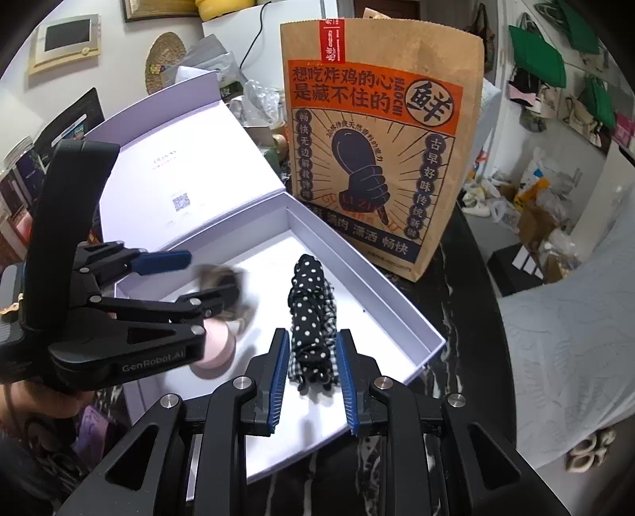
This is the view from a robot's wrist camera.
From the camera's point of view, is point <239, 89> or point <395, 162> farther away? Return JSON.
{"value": "point <239, 89>"}

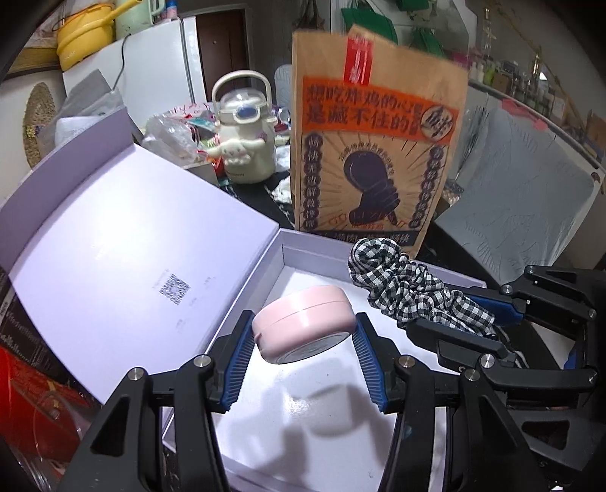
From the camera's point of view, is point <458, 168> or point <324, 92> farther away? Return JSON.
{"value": "point <458, 168>"}

